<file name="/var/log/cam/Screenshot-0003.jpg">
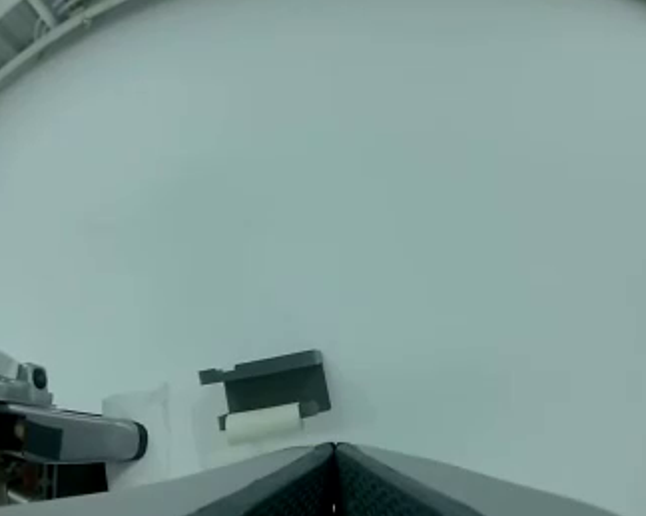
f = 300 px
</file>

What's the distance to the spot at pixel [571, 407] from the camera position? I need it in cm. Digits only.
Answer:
39.0
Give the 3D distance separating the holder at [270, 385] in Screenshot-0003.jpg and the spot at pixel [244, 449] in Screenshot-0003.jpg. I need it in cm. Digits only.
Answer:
11.8
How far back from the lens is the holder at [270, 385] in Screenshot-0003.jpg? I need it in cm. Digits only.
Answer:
45.3
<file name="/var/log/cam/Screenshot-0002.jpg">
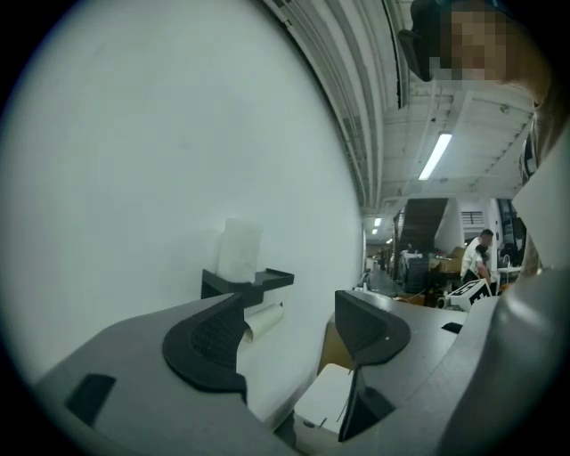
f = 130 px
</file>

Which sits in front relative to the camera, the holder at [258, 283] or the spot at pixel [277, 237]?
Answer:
holder at [258, 283]
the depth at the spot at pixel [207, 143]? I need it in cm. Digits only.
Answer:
21.1
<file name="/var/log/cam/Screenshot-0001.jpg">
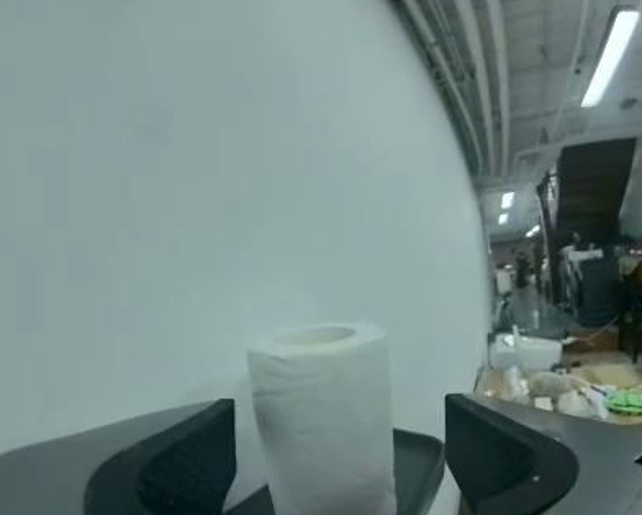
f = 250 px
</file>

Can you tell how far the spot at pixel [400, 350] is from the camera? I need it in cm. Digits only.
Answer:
30.4
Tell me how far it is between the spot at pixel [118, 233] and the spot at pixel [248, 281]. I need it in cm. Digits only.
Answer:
7.2
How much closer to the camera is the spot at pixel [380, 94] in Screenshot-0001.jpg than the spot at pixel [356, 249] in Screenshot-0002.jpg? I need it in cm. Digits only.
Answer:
207.3
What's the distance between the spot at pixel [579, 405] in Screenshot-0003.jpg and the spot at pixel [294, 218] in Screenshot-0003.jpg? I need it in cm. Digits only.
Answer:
62.4
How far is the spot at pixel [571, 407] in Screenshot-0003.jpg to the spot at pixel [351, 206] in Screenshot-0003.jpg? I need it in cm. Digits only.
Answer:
54.2
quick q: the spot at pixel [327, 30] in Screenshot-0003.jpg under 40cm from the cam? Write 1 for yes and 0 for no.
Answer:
0
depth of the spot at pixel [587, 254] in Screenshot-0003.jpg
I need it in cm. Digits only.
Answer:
48.1
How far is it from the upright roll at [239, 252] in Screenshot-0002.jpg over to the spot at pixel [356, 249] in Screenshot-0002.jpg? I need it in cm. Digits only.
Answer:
273.9
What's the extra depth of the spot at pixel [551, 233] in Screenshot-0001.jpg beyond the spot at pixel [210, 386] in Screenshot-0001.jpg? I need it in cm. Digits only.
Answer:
345.5
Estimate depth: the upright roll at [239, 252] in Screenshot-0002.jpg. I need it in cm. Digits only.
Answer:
20.0
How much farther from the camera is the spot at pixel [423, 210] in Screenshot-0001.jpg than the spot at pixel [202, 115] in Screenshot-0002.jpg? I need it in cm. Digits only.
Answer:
30.3
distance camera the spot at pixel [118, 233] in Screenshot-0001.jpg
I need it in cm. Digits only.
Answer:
9.2
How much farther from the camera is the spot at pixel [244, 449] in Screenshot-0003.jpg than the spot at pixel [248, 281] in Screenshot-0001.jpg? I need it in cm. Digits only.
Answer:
28.3
